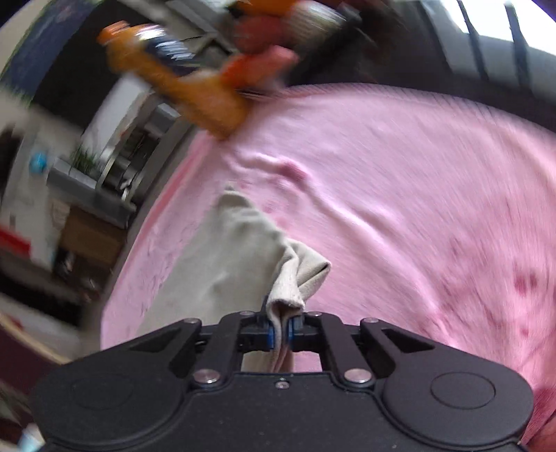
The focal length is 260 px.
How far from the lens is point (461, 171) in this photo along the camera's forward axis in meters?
0.14

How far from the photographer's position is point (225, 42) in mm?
1627

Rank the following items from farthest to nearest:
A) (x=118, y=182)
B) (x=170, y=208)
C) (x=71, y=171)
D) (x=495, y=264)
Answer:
(x=118, y=182) → (x=71, y=171) → (x=170, y=208) → (x=495, y=264)

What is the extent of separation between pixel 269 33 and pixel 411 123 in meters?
0.28

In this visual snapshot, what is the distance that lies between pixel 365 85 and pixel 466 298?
0.24 metres

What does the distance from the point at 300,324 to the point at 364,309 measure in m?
0.07

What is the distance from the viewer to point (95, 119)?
159.5 cm

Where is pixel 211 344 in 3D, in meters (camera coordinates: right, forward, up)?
(-0.021, 0.072, -0.031)

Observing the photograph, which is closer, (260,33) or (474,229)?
(474,229)

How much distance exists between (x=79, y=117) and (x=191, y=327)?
7.992 feet

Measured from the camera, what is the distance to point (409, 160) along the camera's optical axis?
0.553ft

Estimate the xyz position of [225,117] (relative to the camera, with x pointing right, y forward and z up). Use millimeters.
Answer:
(-91, 370, 195)

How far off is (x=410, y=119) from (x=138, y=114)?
7.152 ft

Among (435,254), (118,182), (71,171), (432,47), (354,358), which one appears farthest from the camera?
(118,182)

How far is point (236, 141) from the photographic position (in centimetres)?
37.6

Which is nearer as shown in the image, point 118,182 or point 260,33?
point 260,33

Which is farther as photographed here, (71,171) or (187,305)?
(71,171)

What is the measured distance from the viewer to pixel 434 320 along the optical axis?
0.12 metres

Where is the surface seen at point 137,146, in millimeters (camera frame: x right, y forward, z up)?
(-1246, 1870, 814)

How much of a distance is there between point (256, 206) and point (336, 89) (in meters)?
0.17

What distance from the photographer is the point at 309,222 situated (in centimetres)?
21.0

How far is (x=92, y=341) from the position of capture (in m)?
1.95

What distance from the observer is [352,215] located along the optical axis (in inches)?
7.22
